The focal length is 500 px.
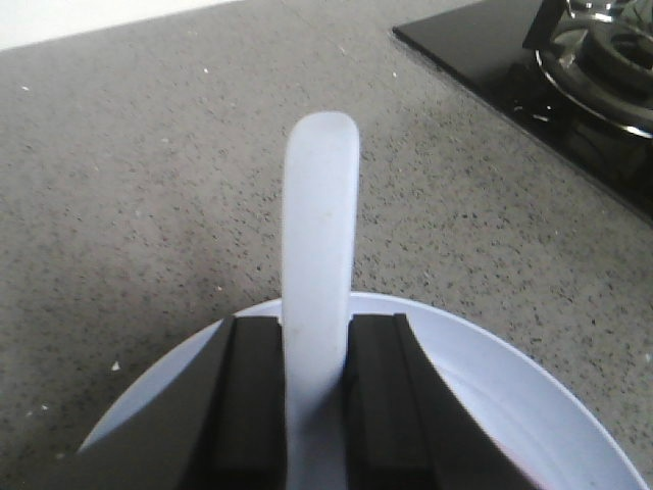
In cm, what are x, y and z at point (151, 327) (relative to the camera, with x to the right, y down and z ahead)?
(-8.2, 5.2, 25.9)

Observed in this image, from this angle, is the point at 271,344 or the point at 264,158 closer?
the point at 271,344

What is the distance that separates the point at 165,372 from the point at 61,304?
0.276 feet

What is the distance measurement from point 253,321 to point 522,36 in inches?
20.24

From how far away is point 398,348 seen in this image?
94 millimetres

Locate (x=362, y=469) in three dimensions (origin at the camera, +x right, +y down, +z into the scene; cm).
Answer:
(0.7, 3.3, 6.9)

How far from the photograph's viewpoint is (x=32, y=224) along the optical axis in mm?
293

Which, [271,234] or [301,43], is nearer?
[271,234]

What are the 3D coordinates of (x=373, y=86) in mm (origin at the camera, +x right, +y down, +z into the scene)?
(53, -120, 441)

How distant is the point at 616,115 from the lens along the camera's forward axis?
1.367ft

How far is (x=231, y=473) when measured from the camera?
0.07 m

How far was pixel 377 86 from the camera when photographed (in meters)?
0.44

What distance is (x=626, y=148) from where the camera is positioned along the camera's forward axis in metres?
0.42

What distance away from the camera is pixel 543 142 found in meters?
0.41

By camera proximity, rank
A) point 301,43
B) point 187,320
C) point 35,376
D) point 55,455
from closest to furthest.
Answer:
point 55,455 < point 35,376 < point 187,320 < point 301,43

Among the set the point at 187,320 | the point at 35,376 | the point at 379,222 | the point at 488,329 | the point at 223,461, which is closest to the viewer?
the point at 223,461

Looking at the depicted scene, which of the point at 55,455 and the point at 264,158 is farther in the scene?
the point at 264,158

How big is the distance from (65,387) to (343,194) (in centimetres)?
20.0

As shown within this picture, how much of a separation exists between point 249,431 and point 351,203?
4.2 centimetres

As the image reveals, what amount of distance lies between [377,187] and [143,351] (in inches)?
7.39

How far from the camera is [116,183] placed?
12.72 inches

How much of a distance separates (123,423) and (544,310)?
282 millimetres

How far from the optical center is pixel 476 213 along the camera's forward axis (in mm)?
350
